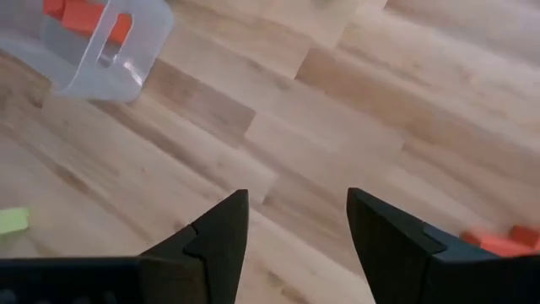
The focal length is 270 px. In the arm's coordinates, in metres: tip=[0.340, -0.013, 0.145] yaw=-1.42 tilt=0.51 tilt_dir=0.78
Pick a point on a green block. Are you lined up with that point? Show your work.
Green block: at (13, 216)
Going straight down, the gripper lands at: (338, 179)
Offset right in the picture ≈ -0.398 m
Offset up in the picture ≈ -0.053 m
Picture right, in the arm's axes = (cos(yaw), sin(yaw)) = (cos(-1.42), sin(-1.42)) = (0.150, -0.989)
Picture up, in the arm's axes = (-sin(yaw), cos(yaw)) = (0.989, 0.150)
Move = offset right × picture right + offset up × picture up = -0.398 × (0.150, -0.989) + (-0.053) × (0.989, 0.150) = (-0.112, 0.386) m
Target = tip + move = (0.340, -0.013) + (-0.112, 0.386) = (0.228, 0.373) m
Distance to move = √((-0.112)² + 0.386²) = 0.402 m
Lined up (within 0.02 m)? 0.402 ≥ 0.02, so no
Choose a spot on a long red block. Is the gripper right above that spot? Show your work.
Long red block: at (501, 246)
Going straight down, the gripper lands at: (338, 179)
Offset right in the picture ≈ 0.118 m
Offset up in the picture ≈ -0.045 m
Picture right, in the arm's axes = (cos(yaw), sin(yaw)) = (cos(-1.42), sin(-1.42)) = (0.150, -0.989)
Picture up, in the arm's axes = (-sin(yaw), cos(yaw)) = (0.989, 0.150)
Move = offset right × picture right + offset up × picture up = 0.118 × (0.150, -0.989) + (-0.045) × (0.989, 0.150) = (-0.027, -0.123) m
Target = tip + move = (0.340, -0.013) + (-0.027, -0.123) = (0.313, -0.136) m
Distance to move = √((-0.027)² + (-0.123)²) = 0.126 m
Lined up (within 0.02 m)? 0.126 ≥ 0.02, so no
